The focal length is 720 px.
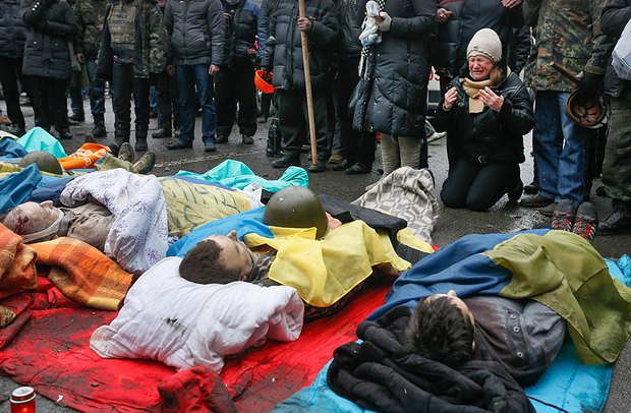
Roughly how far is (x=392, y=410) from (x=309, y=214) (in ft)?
5.44

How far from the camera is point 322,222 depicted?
4332mm

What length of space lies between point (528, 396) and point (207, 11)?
685 centimetres

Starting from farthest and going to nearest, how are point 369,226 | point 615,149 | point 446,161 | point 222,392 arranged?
point 446,161
point 615,149
point 369,226
point 222,392

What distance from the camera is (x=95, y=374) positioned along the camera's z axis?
10.9 feet

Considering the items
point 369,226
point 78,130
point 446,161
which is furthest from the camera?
point 78,130

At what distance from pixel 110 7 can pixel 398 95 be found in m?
4.07

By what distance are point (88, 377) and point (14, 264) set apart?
943 millimetres

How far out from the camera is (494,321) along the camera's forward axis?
321cm

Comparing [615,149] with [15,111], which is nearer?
[615,149]

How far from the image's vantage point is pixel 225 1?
9578mm

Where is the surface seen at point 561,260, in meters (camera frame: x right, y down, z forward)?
(1.21, 0.27, 3.54)

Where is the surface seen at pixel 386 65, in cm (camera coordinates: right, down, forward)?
(65, -130, 666)

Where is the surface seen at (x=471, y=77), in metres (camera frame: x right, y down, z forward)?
(1.34, -1.10, 6.19)

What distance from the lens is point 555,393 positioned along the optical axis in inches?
124

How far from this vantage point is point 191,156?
8.80 metres

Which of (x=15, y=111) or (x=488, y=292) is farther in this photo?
(x=15, y=111)

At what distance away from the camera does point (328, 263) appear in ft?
12.9

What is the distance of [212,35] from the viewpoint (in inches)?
342

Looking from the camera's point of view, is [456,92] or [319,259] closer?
[319,259]

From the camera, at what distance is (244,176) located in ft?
19.9

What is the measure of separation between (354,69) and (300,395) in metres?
5.12

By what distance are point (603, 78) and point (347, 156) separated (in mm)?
3074
